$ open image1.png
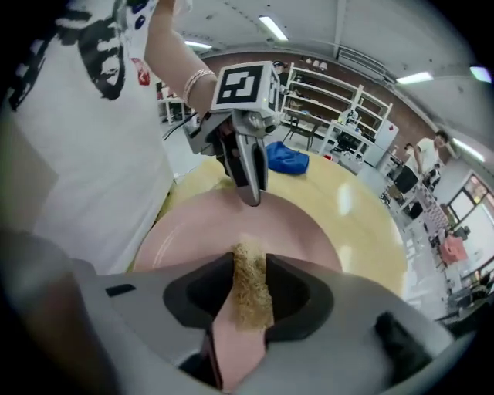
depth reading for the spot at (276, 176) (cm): 27.8
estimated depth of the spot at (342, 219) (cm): 20.4
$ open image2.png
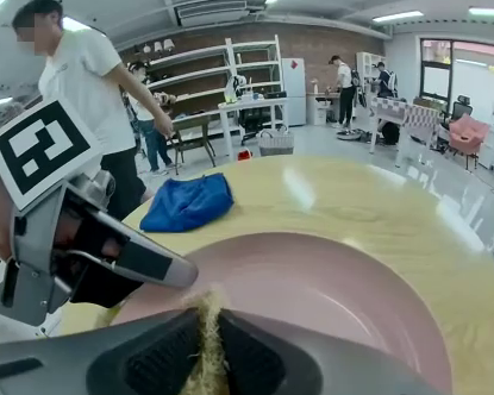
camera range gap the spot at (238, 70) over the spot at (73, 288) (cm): 372.5
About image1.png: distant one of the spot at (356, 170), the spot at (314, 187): spot at (356, 170)
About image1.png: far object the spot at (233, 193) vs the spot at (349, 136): spot at (349, 136)
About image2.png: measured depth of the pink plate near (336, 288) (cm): 15.8
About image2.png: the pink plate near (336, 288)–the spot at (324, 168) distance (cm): 27.2
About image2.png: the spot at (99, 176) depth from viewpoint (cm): 12.8
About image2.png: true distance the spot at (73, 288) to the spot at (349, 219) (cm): 31.2
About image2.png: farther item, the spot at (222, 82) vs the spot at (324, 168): spot at (222, 82)
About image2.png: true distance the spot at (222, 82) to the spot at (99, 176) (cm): 469.6
